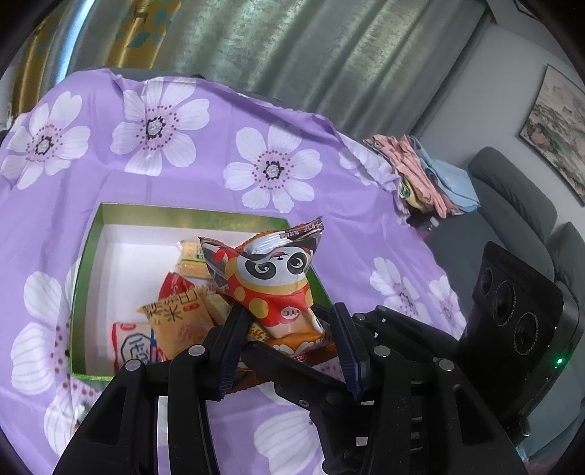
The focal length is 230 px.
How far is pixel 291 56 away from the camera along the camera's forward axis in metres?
0.682

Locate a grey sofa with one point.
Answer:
(512, 205)

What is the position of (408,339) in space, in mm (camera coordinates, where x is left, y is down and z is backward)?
(-75, 57, -120)

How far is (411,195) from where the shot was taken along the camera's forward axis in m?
0.657

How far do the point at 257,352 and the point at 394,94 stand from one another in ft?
4.478

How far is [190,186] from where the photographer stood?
41.8cm

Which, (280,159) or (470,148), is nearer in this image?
(280,159)

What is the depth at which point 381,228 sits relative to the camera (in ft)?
2.190

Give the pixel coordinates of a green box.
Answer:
[91,234]

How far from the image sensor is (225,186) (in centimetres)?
46.8

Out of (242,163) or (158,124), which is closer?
(158,124)

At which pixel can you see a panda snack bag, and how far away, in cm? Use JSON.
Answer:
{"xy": [271, 281], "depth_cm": 10.4}

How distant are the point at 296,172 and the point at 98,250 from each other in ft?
1.522

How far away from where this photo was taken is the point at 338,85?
843 mm

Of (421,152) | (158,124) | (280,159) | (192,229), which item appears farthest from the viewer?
(421,152)

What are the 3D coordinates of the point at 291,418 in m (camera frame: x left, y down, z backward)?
(-0.002, 0.185, -0.197)

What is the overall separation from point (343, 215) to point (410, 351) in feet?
1.610

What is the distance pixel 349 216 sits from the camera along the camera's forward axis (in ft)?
1.908

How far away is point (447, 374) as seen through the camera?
5.7 cm

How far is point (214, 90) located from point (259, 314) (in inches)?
19.18
